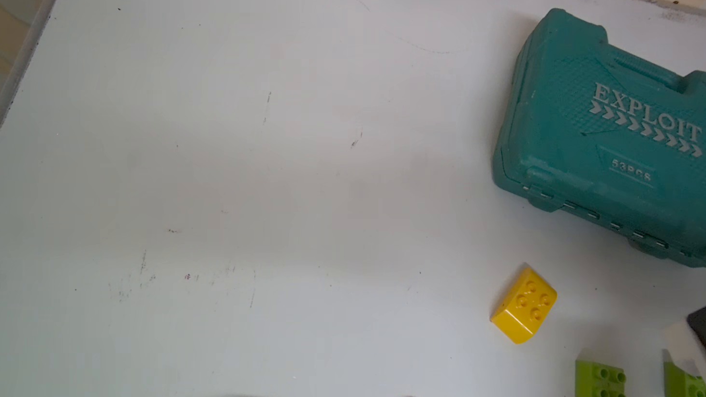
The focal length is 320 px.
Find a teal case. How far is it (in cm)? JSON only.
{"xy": [625, 145], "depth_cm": 30.4}
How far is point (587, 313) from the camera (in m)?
0.31
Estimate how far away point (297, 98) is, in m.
0.33
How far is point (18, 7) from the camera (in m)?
0.33
